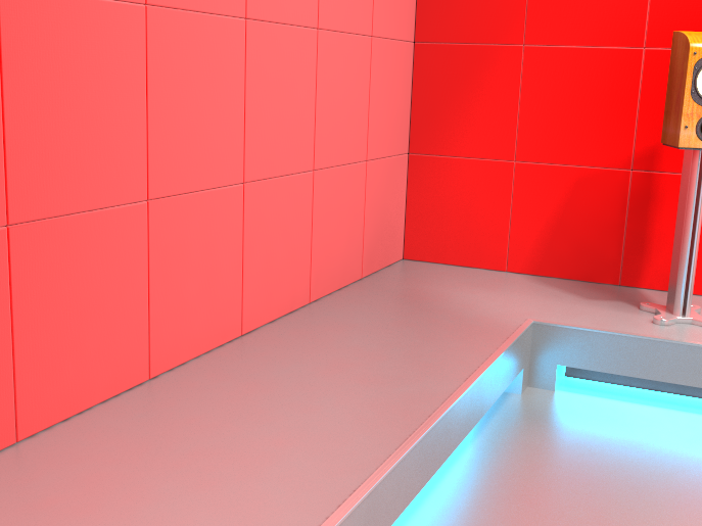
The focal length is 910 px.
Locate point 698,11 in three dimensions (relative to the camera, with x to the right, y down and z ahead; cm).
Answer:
(138, -100, 361)

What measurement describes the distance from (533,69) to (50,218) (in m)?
2.46

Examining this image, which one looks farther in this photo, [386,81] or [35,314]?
[386,81]

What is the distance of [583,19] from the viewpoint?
3787 millimetres

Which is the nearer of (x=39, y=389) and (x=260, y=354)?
(x=39, y=389)

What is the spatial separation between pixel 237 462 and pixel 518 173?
7.84 ft

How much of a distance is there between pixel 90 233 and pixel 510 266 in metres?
2.33

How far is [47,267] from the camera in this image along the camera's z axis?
2080 mm

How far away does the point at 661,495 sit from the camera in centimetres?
248

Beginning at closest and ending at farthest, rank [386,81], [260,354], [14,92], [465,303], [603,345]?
[14,92]
[260,354]
[603,345]
[465,303]
[386,81]

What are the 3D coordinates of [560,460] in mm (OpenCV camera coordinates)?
(624, 588, 2693)

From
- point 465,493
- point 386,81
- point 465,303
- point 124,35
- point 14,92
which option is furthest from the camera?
point 386,81

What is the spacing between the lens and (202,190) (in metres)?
2.64

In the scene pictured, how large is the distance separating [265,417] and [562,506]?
83cm

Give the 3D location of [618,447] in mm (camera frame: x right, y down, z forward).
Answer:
(830, 573, 2801)

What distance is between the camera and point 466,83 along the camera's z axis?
403cm

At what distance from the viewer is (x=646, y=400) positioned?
3230 millimetres

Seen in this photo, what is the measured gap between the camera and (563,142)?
12.8 ft

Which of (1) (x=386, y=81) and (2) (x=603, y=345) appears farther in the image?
(1) (x=386, y=81)

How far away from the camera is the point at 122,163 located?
90.0 inches

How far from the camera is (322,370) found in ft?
8.69

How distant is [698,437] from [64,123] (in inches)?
84.5

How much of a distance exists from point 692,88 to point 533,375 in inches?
45.3
